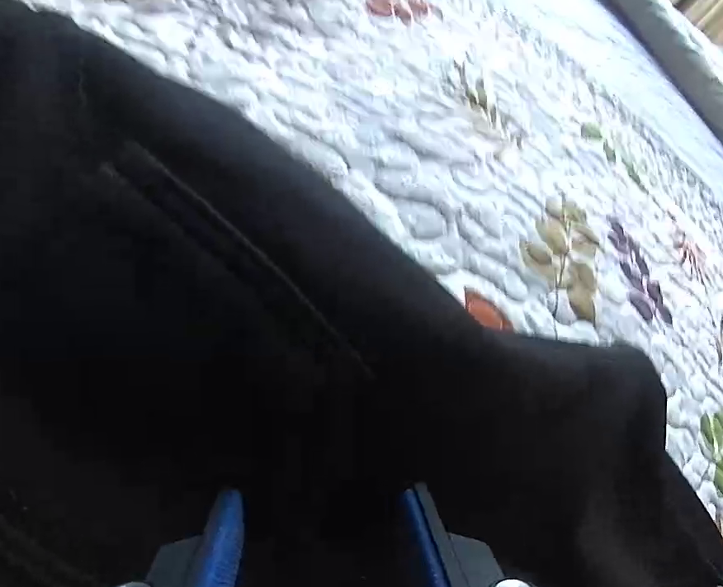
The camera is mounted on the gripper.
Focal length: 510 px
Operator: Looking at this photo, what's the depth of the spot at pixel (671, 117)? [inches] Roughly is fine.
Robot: ~27 in
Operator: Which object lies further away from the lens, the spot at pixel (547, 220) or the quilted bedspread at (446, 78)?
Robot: The quilted bedspread at (446, 78)
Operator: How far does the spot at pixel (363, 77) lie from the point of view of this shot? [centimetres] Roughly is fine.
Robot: ~28 cm
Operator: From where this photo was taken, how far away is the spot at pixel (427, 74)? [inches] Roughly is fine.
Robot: ~12 in
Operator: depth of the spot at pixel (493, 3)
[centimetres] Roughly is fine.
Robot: ~53 cm
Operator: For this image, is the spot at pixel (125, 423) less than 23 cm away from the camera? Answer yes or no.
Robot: Yes
